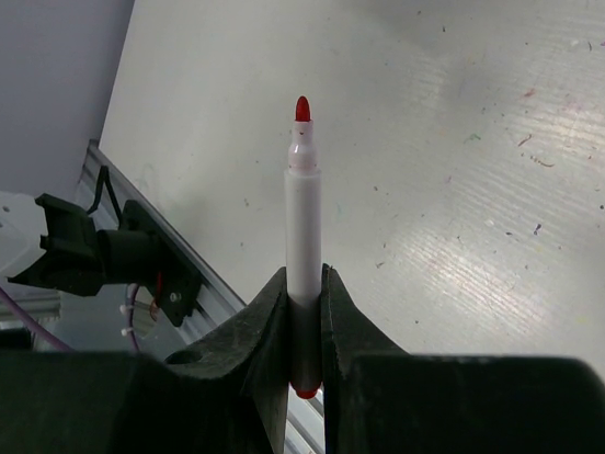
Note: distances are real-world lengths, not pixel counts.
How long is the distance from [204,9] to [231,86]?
12.2cm

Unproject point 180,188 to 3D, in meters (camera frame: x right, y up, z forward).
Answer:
(-0.144, 0.046, 0.515)

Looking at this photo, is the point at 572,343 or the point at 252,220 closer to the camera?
the point at 572,343

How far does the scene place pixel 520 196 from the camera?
24.4 cm

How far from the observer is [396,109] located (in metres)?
0.308

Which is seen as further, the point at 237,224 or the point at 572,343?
the point at 237,224

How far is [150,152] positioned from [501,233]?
463mm

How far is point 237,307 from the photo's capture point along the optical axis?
0.424 m

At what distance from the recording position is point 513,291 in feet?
0.801

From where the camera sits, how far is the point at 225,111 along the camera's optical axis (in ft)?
1.503

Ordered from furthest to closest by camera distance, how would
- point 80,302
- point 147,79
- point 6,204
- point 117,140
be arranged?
point 80,302 → point 117,140 → point 147,79 → point 6,204

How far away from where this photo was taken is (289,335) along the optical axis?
9.6cm

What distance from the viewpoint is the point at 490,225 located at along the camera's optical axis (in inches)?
10.06

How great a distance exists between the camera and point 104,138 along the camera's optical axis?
0.685 m

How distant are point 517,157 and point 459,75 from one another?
6.9cm

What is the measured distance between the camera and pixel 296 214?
107mm

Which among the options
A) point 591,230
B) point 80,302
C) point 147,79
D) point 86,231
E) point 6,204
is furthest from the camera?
point 80,302

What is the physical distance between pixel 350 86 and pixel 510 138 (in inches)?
5.42

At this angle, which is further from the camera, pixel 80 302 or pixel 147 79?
pixel 80 302

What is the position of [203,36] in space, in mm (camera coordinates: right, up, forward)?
(-114, 218, 497)

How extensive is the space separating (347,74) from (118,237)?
0.308 m

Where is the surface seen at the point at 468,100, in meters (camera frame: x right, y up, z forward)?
(0.106, 0.081, 0.269)

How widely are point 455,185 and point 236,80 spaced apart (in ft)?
0.893
